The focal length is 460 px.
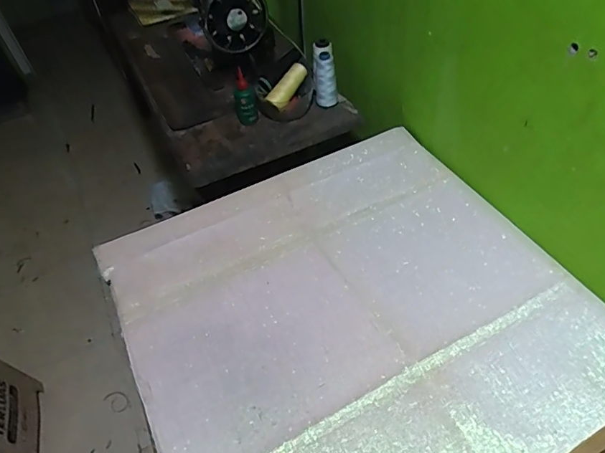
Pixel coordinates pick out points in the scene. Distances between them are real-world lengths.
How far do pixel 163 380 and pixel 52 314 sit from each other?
4.351 ft

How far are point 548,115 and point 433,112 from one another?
26.8 centimetres

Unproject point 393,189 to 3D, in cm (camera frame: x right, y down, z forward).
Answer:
(16.0, -6.5, 81.2)

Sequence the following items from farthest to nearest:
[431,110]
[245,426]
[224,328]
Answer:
[431,110] > [224,328] > [245,426]

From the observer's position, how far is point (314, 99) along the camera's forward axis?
1.01 m

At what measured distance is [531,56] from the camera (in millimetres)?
584

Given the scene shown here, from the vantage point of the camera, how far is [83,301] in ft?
5.68

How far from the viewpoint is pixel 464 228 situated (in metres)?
0.74

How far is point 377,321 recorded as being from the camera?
0.65 meters

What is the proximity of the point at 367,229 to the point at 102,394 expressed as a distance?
1102 millimetres

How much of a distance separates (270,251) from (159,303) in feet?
0.62

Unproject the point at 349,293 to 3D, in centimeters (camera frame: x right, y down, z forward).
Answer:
(6.9, 10.0, 68.6)

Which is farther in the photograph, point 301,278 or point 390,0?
point 390,0

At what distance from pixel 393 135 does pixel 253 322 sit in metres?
0.47

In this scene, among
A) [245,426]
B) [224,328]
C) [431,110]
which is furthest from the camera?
[431,110]

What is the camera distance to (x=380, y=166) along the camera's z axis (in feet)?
2.79

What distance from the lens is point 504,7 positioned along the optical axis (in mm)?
602

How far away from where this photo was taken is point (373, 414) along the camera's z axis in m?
0.56

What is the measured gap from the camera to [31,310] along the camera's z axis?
1.73 m

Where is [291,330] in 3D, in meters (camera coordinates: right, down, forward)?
(-0.015, 0.146, 0.650)

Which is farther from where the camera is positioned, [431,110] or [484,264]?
[431,110]

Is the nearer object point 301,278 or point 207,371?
point 207,371

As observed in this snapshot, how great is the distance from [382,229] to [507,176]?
0.689 feet
